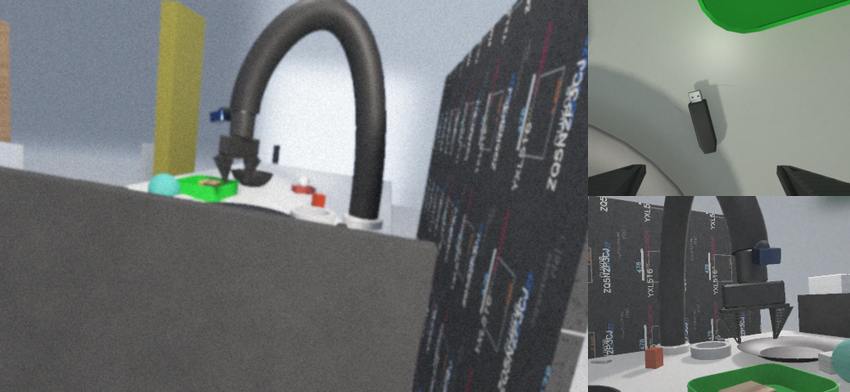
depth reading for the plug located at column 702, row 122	185 mm
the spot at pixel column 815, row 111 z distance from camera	191 mm
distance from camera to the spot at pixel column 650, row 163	178 mm
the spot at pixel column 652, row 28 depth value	180 mm
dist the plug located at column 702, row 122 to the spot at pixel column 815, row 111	73 mm
